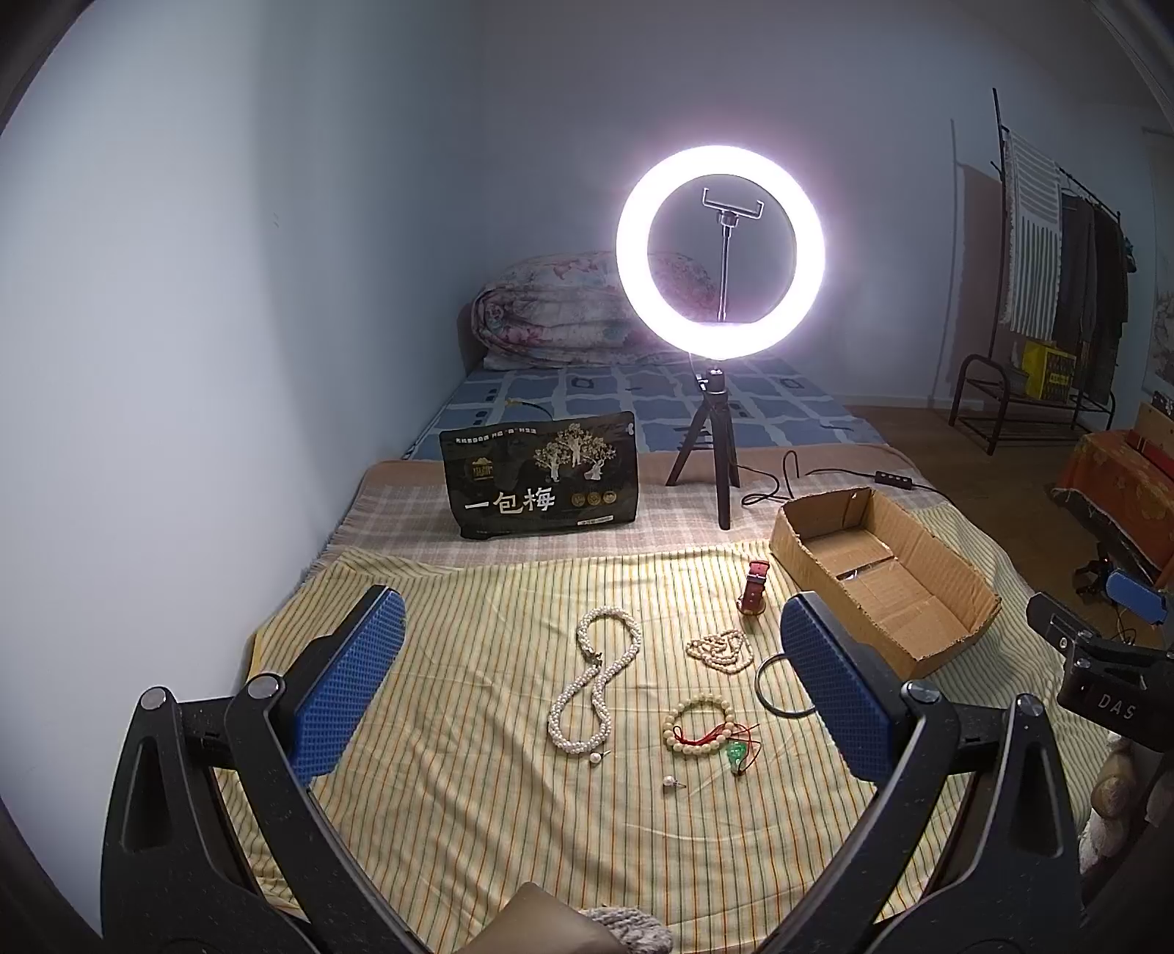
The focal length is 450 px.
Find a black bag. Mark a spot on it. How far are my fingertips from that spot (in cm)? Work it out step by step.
Where the fingertips would meet: at (588, 581), depth: about 13.1 cm
Black bag: at (523, 475), depth: about 54.4 cm
Forward = object depth - fingertip depth = 54.4 - 13.1 = 41.3 cm
Right of the fingertips: about -7.9 cm
Down from the fingertips: about -2.0 cm
Total distance = sqrt(forward^2 + right^2 + down^2) = sqrt(41.3^2 + (-7.9)^2 + (-2.0)^2) = 42.1 cm
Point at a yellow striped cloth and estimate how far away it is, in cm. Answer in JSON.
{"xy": [450, 796], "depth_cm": 26.1}
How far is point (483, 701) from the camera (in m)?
0.346
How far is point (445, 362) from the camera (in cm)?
110.6
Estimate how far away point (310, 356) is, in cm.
52.2
